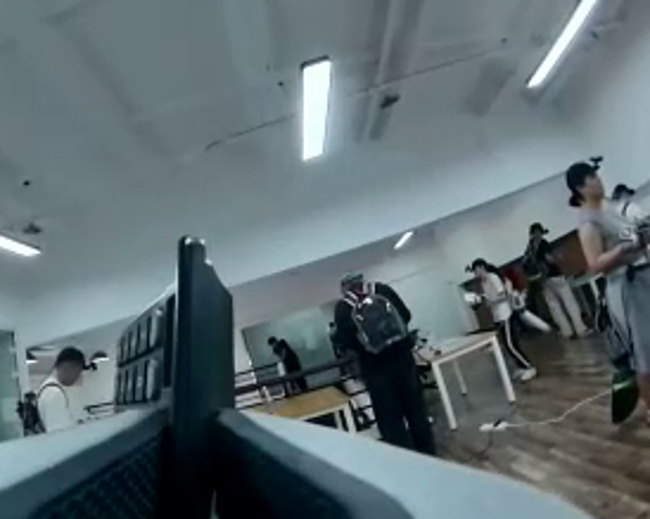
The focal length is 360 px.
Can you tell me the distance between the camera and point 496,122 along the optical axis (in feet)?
14.56

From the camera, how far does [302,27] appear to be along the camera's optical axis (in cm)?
254.0

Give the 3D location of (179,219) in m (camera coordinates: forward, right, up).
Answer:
(3.921, -1.680, 0.468)

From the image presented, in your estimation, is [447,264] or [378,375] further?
[447,264]

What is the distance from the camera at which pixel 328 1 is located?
239.3 cm

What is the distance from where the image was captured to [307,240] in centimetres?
403.5

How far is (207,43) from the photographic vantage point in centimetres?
233.0

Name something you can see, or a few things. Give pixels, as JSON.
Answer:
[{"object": "calculator", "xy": [188, 439]}]

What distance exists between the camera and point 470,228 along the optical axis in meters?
6.72

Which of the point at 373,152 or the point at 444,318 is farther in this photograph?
the point at 444,318

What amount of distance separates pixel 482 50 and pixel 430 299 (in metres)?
4.50

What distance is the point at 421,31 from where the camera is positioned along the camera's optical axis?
8.973ft

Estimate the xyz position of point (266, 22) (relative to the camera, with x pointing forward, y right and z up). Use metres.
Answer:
(2.365, -0.334, 1.778)

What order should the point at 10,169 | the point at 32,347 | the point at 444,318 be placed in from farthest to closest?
the point at 444,318, the point at 32,347, the point at 10,169

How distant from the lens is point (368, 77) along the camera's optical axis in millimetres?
3400

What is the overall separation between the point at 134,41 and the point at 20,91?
98.8 cm

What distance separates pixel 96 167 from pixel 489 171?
14.637ft

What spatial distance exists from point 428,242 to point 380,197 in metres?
3.21
